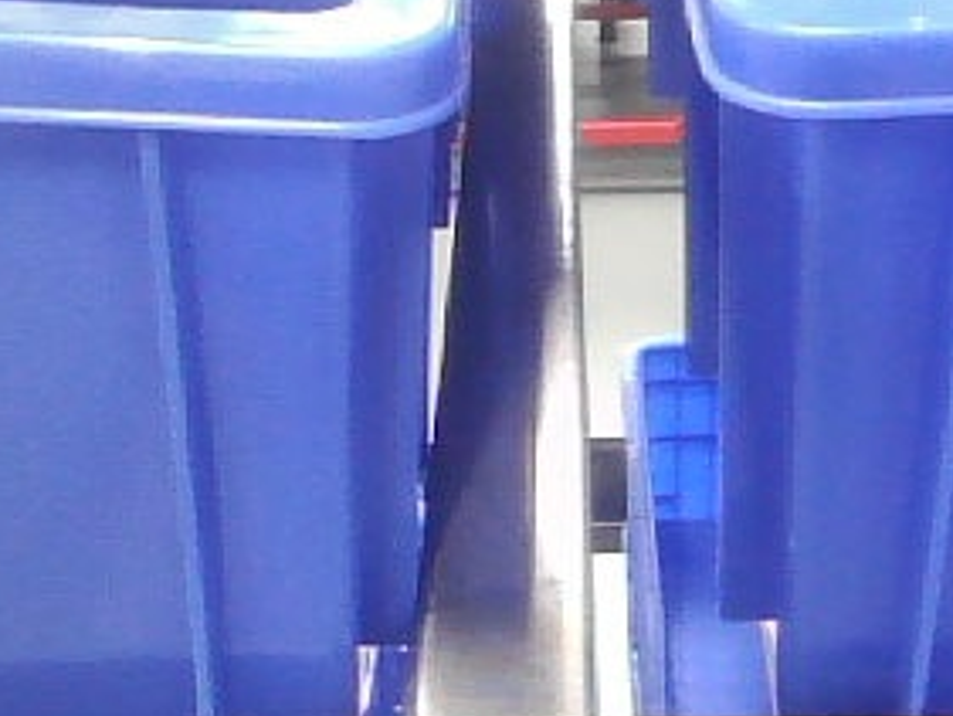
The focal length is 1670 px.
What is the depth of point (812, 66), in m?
0.253
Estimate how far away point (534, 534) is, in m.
0.388
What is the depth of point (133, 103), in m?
0.255
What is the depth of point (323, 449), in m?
0.311
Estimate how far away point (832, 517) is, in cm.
31.9
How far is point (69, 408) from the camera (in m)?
0.303
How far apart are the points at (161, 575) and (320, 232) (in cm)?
8.2
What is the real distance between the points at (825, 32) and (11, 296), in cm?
14.7
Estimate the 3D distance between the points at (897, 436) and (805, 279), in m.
0.037
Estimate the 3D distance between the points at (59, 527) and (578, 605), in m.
0.112
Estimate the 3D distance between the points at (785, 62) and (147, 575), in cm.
16.0
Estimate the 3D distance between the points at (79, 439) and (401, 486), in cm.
6.9
